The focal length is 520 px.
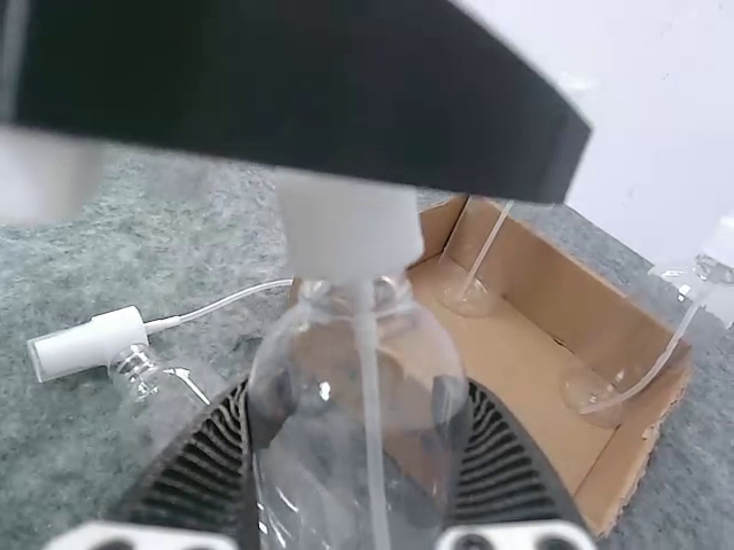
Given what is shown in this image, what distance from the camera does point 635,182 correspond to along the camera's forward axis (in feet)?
1.739

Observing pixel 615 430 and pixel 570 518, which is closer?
pixel 570 518

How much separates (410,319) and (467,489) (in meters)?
0.032

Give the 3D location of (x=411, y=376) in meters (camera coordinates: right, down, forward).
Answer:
(0.006, 0.018, 0.094)

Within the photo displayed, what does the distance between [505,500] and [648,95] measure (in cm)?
51.5

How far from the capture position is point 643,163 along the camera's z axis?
0.518m

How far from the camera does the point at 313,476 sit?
100 millimetres

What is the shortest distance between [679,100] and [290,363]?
20.23 inches

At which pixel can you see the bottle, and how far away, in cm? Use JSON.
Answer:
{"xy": [357, 389], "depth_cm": 9.2}

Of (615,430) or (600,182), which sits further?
(600,182)

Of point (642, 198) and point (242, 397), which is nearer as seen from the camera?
point (242, 397)

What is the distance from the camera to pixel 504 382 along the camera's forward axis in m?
0.366

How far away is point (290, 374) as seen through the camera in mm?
97

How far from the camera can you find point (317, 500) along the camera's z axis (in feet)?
0.335

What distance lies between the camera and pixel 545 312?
0.395 meters

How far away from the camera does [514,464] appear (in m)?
0.092

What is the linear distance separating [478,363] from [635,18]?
1.174 ft

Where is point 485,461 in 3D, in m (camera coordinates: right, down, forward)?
(0.020, 0.034, 0.096)
